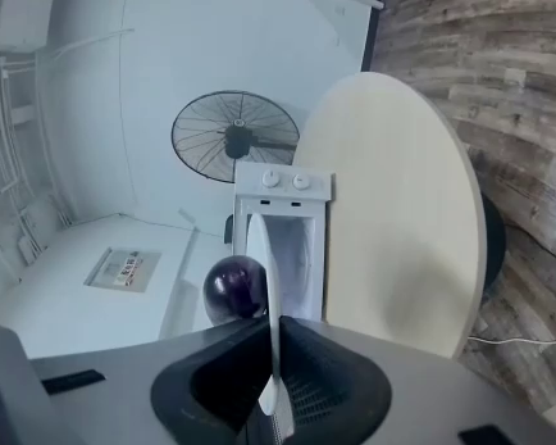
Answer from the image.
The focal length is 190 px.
What distance separates the surface at (126,141) from the camera?
142 centimetres or so.
Estimate the camera's range to the surface at (113,230).
Looks like 161 centimetres.
From this vantage point, how far off is the surface at (300,48)?
About 123 centimetres.
What's the distance from my viewpoint to the surface at (236,76)?
Maybe 130 centimetres.
Checking: how far is the surface at (338,53) from my camera right now?
Looks like 127 centimetres.
How far from the surface at (300,48) is the surface at (338,53)?
Around 33 centimetres, point to point.
Estimate depth: the surface at (279,83).
Roughly 137 centimetres from the viewpoint.
Tell me if the surface at (201,325) is nearer to the camera than 51 centimetres.
No
